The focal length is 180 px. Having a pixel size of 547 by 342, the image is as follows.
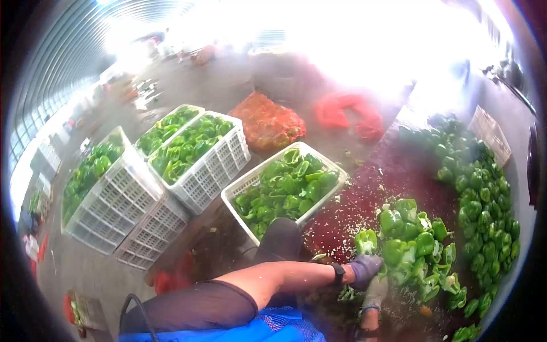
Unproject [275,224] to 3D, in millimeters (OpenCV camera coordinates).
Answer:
(1, 167, 470)

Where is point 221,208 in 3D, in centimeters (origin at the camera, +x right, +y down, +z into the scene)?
(-31.0, 24.8, 95.3)

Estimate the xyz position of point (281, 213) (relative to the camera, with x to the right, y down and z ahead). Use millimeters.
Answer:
(29, 224, 784)

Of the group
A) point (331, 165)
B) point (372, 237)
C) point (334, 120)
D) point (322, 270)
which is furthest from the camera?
point (334, 120)

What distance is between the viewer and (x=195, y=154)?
30.14 inches

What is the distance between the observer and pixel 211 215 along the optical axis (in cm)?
88.9

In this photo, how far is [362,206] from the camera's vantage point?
0.588 meters

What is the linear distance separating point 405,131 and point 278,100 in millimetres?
1294

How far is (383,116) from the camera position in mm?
1355

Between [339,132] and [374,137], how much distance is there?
30.9 cm

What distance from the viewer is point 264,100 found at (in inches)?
55.86

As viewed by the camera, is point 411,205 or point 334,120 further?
point 334,120

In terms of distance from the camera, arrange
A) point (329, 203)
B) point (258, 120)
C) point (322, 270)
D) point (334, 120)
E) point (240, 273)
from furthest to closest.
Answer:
point (334, 120) > point (258, 120) > point (329, 203) > point (322, 270) > point (240, 273)

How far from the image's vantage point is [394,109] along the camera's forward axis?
1.391 meters

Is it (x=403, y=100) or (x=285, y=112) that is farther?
(x=403, y=100)

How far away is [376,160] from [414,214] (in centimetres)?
31.4

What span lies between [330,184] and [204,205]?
2.122 feet

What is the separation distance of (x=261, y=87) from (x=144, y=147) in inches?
52.95

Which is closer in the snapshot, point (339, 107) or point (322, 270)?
point (322, 270)

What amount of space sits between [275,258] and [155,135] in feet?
3.311

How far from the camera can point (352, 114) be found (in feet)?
4.672

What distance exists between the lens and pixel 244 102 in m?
1.459

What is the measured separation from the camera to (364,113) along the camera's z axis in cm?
139.0
